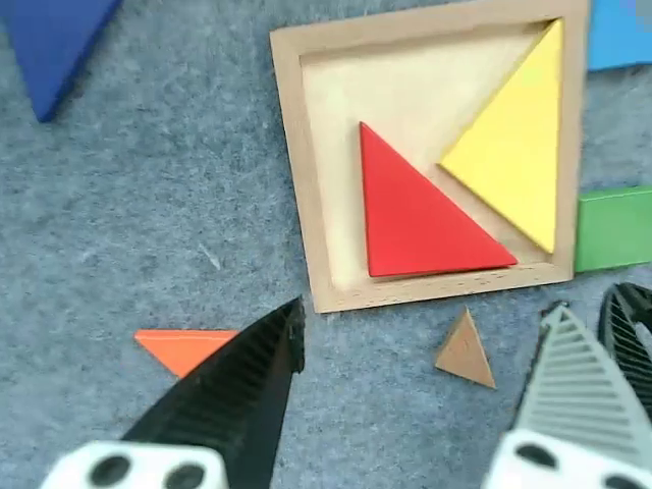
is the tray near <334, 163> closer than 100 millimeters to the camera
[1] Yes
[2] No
[2] No
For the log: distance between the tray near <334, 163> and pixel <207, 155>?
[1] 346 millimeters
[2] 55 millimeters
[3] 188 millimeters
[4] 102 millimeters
[2] 55 millimeters
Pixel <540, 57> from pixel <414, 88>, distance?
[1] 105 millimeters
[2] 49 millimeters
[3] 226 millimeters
[2] 49 millimeters
